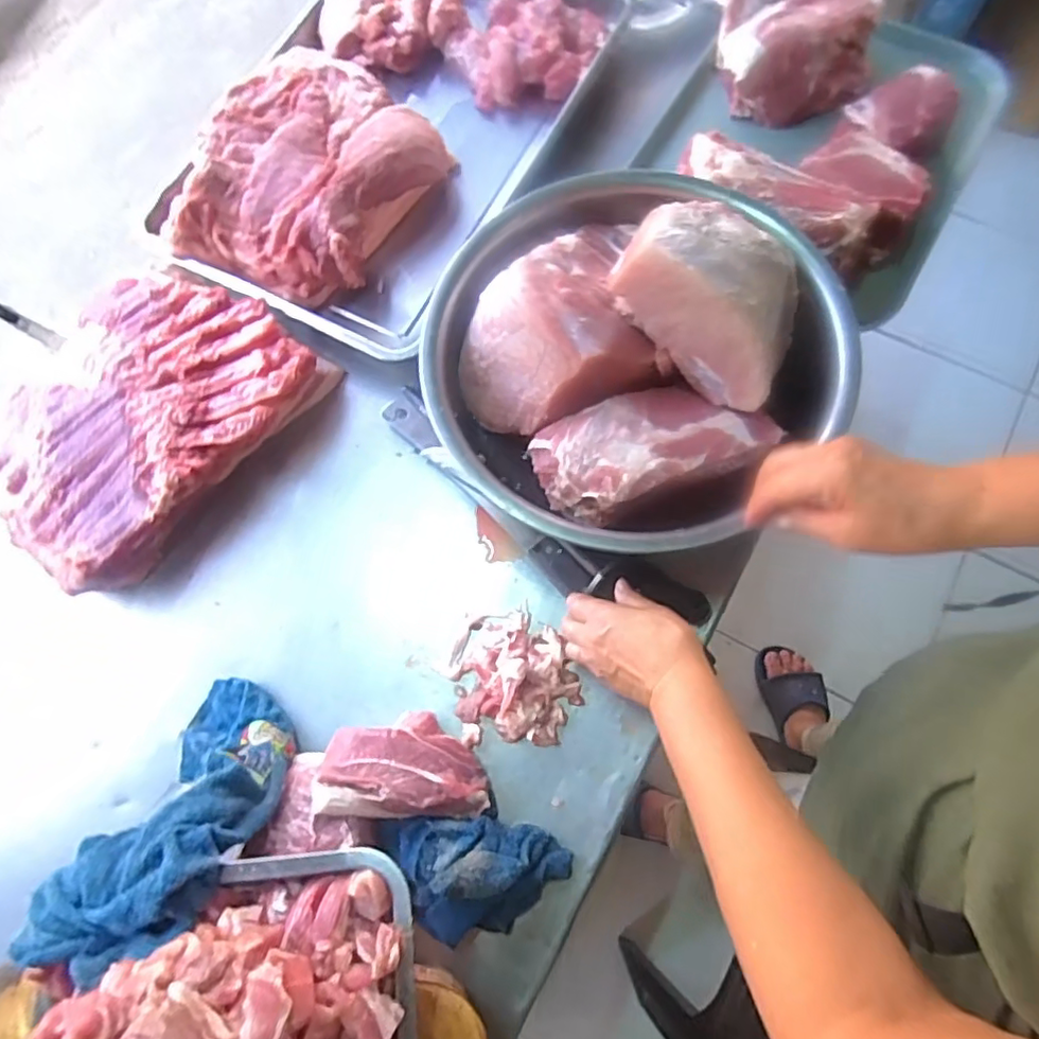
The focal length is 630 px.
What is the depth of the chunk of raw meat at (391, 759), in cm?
55.1
